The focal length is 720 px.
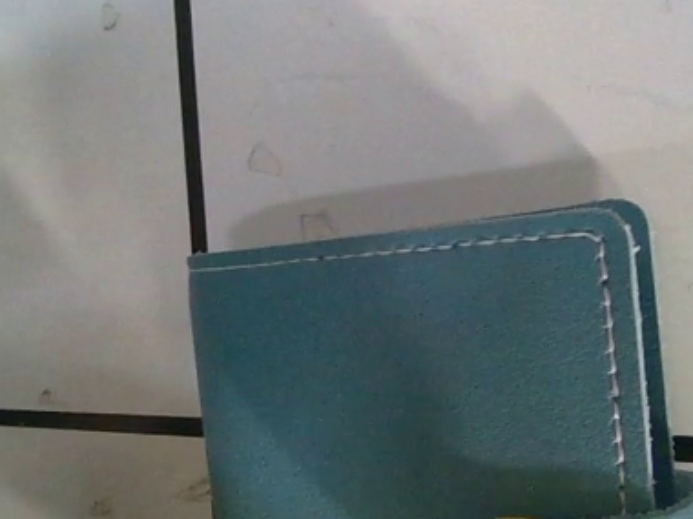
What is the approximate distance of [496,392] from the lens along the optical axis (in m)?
0.09

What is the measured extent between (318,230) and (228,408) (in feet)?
0.12

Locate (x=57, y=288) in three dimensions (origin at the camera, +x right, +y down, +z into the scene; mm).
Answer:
(-62, 6, 160)

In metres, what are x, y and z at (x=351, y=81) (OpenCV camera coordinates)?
(0.001, -0.030, 0.125)

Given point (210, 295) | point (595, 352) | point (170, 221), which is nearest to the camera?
point (595, 352)

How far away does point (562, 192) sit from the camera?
0.358ft

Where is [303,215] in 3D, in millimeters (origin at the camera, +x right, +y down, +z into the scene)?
(-7, -8, 131)

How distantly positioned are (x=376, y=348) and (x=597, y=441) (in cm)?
3.2

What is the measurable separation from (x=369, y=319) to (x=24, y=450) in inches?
4.18

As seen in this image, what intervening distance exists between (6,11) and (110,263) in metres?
0.06

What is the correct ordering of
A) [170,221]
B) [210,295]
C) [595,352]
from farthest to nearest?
[170,221], [210,295], [595,352]

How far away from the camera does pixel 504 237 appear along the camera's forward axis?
0.09 m

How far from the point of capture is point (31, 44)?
0.526 feet

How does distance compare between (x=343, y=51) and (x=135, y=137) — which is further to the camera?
(x=135, y=137)

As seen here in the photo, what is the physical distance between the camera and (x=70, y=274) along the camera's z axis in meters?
0.16

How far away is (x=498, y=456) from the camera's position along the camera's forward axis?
0.303 ft

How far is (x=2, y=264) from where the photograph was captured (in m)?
0.17

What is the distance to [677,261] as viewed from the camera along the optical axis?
10.1 cm

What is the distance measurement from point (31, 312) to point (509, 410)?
116 mm

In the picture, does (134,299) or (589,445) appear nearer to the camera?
(589,445)

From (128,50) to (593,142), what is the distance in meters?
0.09

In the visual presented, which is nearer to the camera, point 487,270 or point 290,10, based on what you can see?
point 487,270

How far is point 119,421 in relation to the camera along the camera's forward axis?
0.15m
